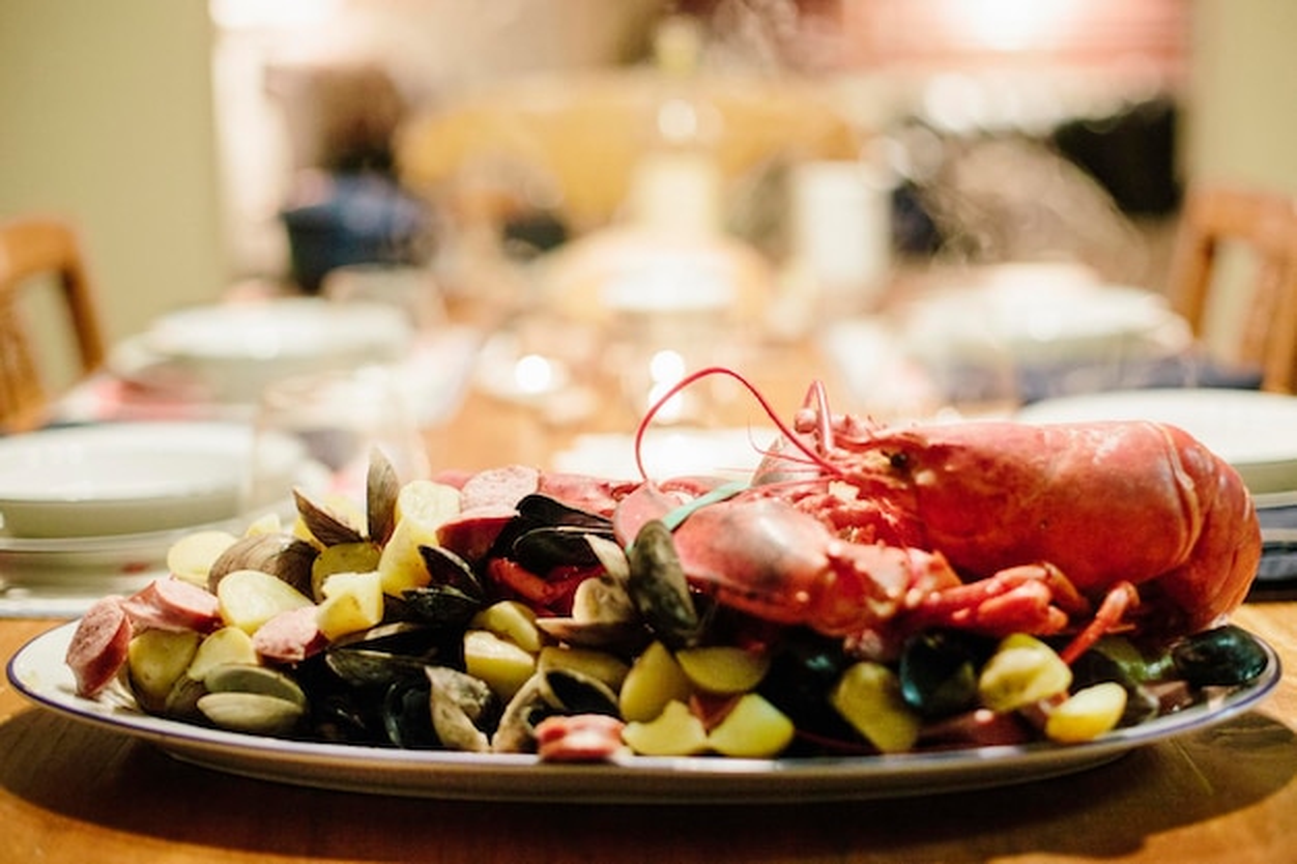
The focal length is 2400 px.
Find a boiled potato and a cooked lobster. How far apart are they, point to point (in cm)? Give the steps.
Boiled potato: pixel (415, 533), depth ≈ 91.8 cm
Cooked lobster: pixel (976, 527), depth ≈ 93.0 cm
Difference in the image plane ≈ 21.7 cm
Depth difference = 93.0 − 91.8 = 1.2 cm
Total distance = √(difference in the image plane² + depth difference²) = √(21.7² + 1.2²) = 21.7 cm
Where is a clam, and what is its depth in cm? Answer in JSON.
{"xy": [548, 705], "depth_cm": 87.0}
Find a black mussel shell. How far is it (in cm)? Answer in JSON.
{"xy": [548, 519], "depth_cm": 92.3}
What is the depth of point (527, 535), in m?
0.911
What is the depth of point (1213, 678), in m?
0.914
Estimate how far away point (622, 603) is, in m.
0.879
